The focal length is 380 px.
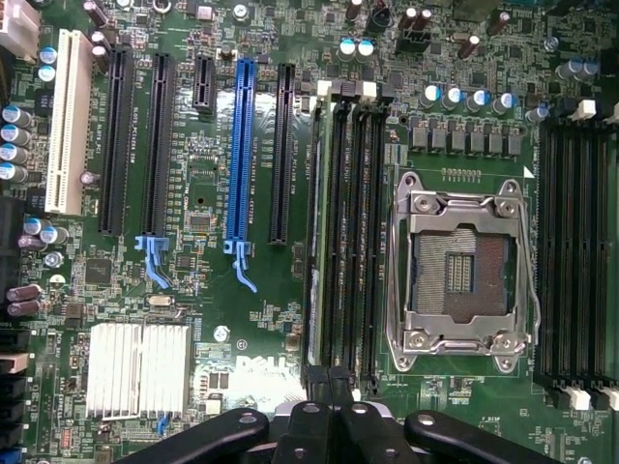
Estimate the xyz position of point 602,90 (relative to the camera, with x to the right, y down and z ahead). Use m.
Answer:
(0.167, -0.083, 0.215)

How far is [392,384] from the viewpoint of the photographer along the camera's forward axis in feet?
0.648

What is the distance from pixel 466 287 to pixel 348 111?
4.34 inches

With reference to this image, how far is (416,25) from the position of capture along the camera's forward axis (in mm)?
202

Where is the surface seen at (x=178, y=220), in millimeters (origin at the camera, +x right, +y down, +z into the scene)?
(-66, -8, 193)

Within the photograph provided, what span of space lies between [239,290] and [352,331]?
0.201ft

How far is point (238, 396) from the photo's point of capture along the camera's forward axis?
19.1 cm

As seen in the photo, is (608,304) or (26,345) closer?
(26,345)

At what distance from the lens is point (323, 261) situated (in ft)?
0.640

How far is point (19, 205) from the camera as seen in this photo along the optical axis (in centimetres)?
18.0

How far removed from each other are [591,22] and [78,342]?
0.328m

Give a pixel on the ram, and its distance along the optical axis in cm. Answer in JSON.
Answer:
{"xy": [322, 222], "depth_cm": 17.5}

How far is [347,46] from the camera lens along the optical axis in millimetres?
194

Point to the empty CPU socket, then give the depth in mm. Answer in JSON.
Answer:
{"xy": [456, 270], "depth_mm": 200}

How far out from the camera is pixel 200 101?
0.625 ft

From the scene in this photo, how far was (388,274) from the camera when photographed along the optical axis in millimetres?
198

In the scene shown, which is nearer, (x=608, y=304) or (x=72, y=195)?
(x=72, y=195)

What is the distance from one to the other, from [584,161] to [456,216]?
0.082 m
